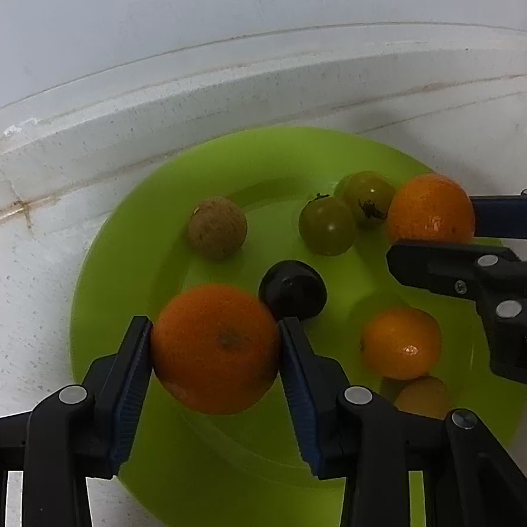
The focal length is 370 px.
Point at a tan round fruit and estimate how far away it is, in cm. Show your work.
Pixel: (217, 227)
Edges: (199, 255), (234, 202)
Size in pixels = sqrt((234 - 199)^2 + (255 - 202)^2) = 64 px
Physical size: about 2.8 cm
Depth = focal length * physical size / size in pixels = 370 * 2.8 / 64 = 16.2 cm
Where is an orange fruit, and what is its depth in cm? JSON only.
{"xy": [214, 344], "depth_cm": 9.6}
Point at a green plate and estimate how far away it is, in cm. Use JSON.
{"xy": [230, 481], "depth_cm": 11.1}
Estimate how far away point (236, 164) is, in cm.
19.5
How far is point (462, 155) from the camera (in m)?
0.22
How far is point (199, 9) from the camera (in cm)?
17.1
